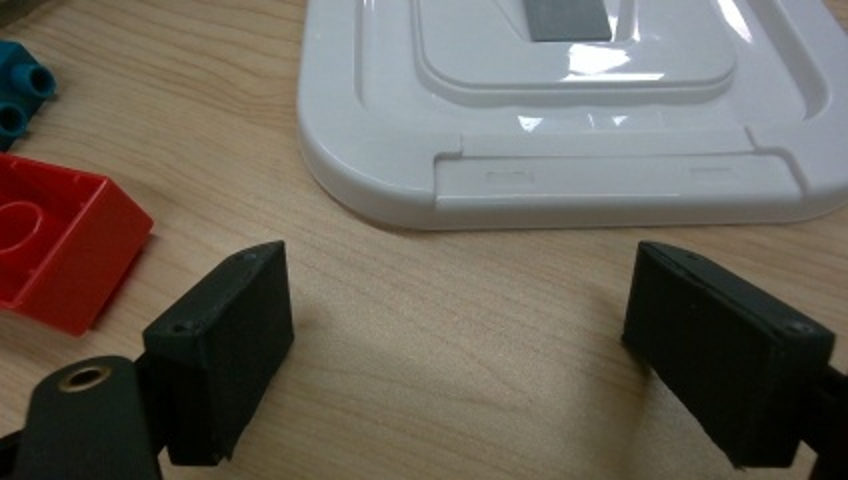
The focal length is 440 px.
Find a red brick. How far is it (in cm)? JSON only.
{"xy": [63, 249], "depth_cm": 8.7}
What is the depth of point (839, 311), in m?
0.103
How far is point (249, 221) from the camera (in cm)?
11.6
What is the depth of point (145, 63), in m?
0.147
